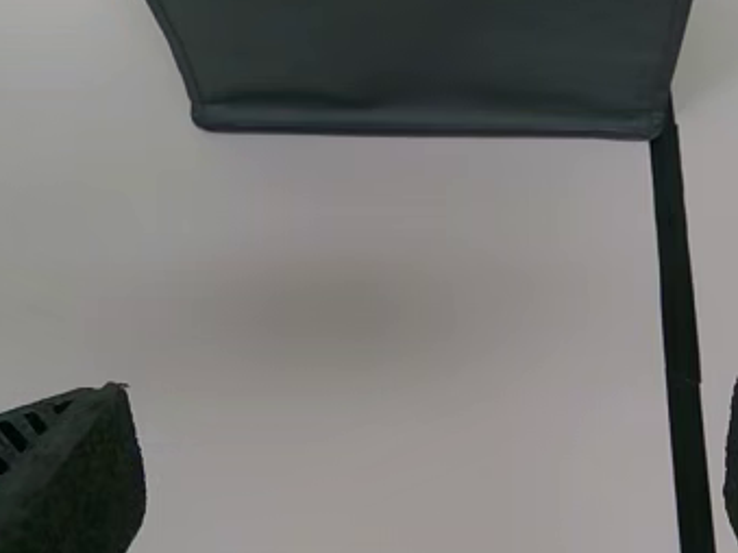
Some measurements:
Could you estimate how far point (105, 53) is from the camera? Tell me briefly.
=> It's about 61.4 cm away.
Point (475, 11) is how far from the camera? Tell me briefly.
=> I'd say 47.0 cm.
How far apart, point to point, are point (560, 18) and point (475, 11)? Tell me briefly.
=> Just about 4.6 cm.
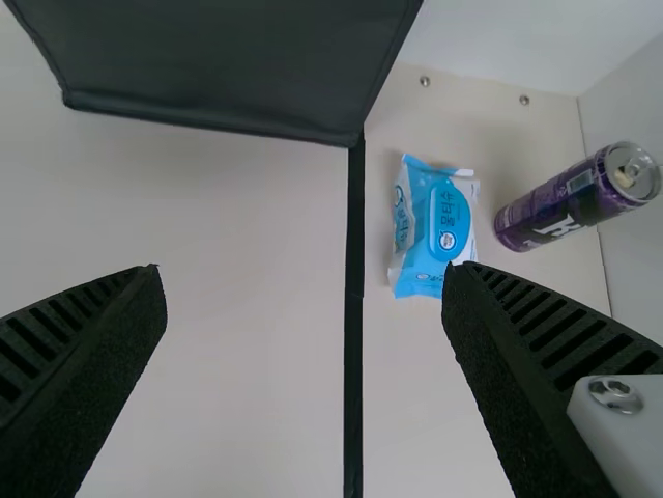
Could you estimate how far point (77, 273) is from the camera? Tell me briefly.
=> It's about 35.8 cm away.
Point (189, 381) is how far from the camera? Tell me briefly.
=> I'd say 35.4 cm.
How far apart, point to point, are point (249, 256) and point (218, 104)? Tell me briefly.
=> Just about 15.3 cm.
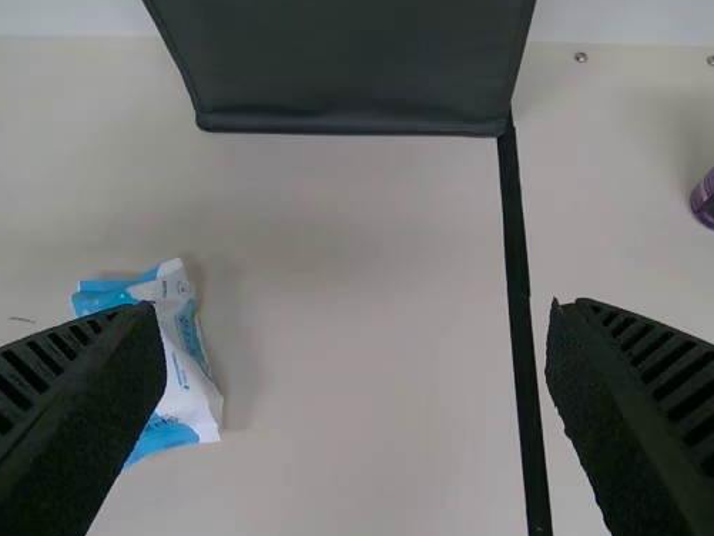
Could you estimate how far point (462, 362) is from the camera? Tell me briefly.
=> It's about 43.9 cm away.
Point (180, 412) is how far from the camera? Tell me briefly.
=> I'd say 40.5 cm.
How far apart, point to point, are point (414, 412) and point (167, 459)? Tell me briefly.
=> Just about 18.6 cm.
